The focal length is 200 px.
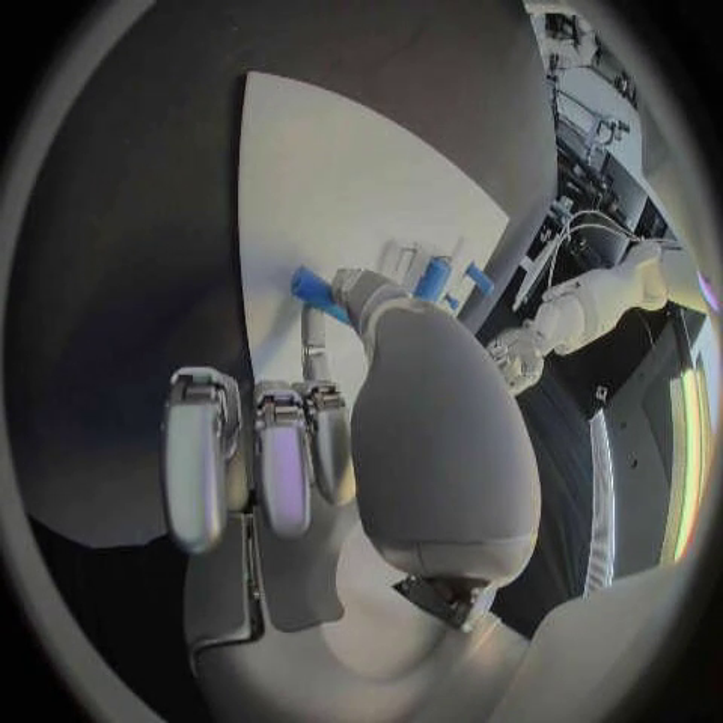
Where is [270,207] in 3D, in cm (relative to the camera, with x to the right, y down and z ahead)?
(-4.5, -6.4, 8.9)

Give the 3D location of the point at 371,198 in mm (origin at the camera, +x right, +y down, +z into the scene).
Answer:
(10, -88, 121)

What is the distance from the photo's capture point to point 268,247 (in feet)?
0.336

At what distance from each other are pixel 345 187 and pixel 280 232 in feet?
0.148

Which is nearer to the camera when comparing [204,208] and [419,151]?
[204,208]

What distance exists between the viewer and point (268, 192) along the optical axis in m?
0.084

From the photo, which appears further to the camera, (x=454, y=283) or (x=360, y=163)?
(x=454, y=283)

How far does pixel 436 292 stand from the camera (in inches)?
7.38

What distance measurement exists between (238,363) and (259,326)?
0.031m

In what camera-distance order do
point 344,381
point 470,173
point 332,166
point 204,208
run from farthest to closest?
point 344,381, point 470,173, point 332,166, point 204,208

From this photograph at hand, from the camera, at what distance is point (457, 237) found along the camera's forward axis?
0.682 ft

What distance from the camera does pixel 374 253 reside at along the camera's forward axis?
0.154m

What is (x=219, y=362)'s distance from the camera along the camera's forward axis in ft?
0.405

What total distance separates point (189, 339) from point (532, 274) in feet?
5.773

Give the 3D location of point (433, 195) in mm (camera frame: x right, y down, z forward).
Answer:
(67, -116, 149)

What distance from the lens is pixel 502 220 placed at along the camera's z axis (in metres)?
0.256

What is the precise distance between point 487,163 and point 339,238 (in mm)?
191

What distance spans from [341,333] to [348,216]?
89 mm

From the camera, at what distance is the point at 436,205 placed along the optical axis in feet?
0.520

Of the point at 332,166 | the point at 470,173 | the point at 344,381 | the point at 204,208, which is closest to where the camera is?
the point at 204,208

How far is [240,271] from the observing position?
0.329 feet

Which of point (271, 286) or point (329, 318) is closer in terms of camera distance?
point (271, 286)

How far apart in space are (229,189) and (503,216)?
1.219 feet
